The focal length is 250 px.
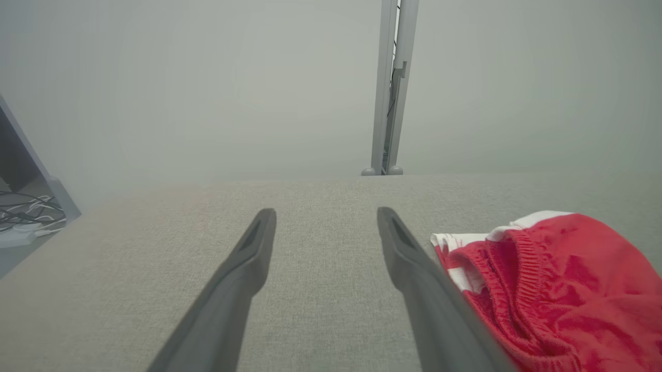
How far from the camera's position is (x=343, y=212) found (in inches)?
12.62

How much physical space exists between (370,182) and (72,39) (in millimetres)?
772

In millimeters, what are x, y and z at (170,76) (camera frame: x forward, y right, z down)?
(604, -386, -298)

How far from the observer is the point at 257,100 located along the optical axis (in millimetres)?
632

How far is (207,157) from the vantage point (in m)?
0.712

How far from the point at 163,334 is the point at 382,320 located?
6.76 inches

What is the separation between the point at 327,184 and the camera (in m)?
0.393

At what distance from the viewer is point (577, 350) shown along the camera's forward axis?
0.135 metres

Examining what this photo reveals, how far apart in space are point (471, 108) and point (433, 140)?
117 mm

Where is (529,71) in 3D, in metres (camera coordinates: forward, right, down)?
(0.589, 0.484, -0.307)

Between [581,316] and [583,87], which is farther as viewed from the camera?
[583,87]

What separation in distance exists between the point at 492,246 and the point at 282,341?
17.8cm

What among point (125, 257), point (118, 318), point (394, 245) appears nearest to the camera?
point (394, 245)

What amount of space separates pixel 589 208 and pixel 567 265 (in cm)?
20.5

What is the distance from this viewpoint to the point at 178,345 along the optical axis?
0.053 m

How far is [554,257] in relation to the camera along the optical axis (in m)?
0.182

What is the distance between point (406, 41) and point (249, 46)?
14.21 inches

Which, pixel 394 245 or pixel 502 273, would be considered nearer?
pixel 394 245

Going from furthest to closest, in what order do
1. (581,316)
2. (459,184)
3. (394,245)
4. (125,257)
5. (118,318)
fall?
(459,184) → (125,257) → (118,318) → (581,316) → (394,245)

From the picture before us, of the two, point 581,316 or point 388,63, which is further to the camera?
point 388,63

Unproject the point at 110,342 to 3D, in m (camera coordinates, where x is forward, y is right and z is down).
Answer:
(0.189, -0.171, 0.113)

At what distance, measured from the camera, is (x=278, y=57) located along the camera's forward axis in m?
0.584

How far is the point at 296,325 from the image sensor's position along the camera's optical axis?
0.644ft
